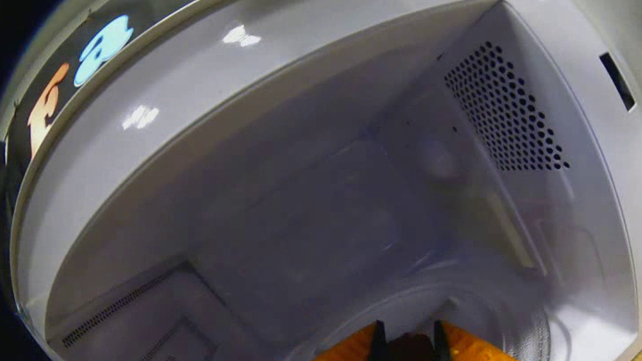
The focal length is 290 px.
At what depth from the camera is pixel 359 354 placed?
95 millimetres

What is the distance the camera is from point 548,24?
1.86 inches

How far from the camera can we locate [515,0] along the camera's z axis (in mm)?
49

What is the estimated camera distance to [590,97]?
0.155ft

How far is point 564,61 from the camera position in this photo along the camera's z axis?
48 millimetres

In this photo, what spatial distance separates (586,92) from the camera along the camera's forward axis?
0.155 ft
